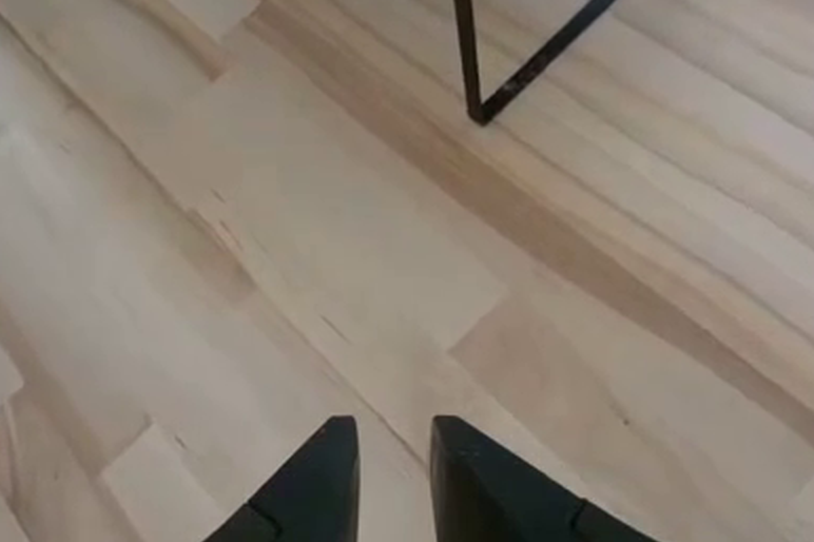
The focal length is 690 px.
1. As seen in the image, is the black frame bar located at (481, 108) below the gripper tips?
no
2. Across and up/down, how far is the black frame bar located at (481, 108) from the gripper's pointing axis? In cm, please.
right 6.8, up 3.4
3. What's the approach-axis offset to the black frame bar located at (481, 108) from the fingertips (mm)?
311
